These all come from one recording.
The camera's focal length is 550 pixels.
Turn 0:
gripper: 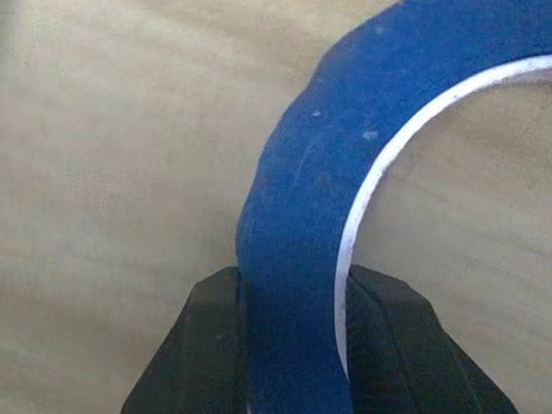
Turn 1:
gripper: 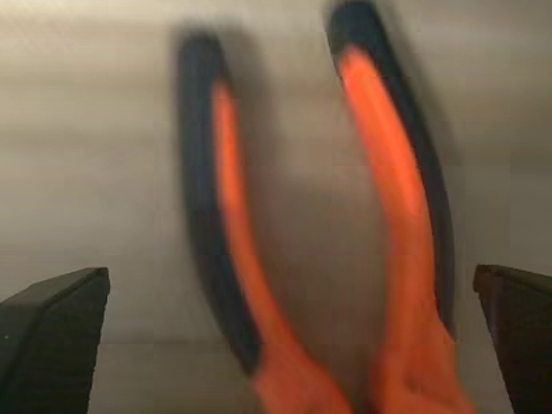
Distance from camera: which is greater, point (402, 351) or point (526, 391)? Point (402, 351).
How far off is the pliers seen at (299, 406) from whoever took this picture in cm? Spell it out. Twelve centimetres.
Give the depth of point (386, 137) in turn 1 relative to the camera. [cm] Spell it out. Thirteen centimetres.
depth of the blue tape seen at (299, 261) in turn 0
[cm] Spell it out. Nine centimetres.
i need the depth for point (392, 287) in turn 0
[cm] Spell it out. Nine centimetres.
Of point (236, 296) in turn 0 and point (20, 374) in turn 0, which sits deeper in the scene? Point (20, 374) in turn 0.
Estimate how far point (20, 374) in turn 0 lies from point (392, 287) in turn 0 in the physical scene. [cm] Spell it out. Eight centimetres.
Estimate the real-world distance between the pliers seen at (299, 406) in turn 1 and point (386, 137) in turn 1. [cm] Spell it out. Six centimetres.
